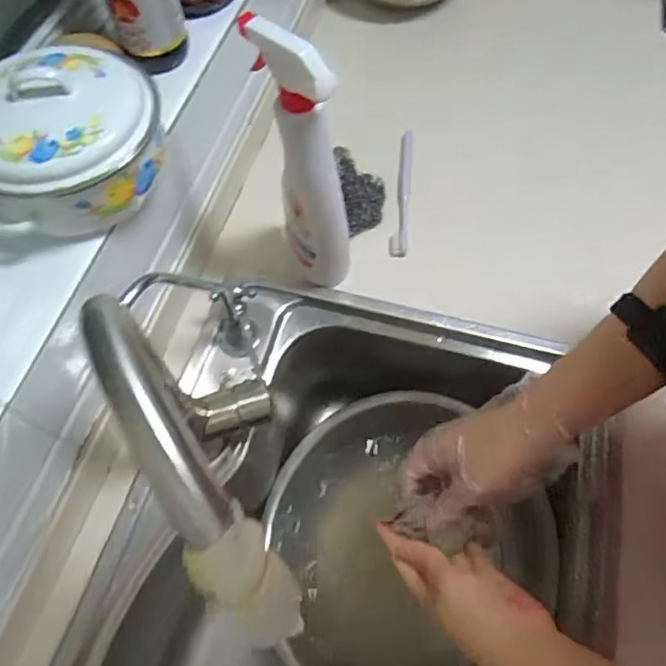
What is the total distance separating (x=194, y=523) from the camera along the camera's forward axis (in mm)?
251

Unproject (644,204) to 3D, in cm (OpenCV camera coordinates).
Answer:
(53.9, -22.6, 97.6)

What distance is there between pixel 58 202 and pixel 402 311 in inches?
13.78

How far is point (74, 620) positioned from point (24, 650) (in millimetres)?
38

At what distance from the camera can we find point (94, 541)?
0.555 meters

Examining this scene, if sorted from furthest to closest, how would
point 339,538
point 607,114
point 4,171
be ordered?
point 607,114 > point 339,538 > point 4,171

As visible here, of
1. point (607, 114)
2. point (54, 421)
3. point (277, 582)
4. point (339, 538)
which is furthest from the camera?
point (607, 114)

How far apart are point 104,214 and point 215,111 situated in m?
0.272

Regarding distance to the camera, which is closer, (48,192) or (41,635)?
(48,192)

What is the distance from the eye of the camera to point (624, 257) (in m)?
1.009

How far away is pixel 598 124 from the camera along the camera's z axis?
3.241 feet

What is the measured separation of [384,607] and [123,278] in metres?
0.447

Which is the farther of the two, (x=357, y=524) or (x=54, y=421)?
(x=357, y=524)

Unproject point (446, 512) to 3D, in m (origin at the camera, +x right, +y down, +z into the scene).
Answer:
(0.095, 0.142, 0.511)

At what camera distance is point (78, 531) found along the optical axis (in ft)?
1.802

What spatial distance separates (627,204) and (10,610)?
1006 millimetres

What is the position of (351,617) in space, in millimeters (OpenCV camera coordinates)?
(21, 283, 655)

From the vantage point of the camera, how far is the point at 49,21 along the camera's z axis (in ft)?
1.855

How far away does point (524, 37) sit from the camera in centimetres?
103.9

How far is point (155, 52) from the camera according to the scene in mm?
554

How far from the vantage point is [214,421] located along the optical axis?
1.751ft

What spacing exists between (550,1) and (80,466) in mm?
1076

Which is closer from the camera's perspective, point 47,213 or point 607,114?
point 47,213
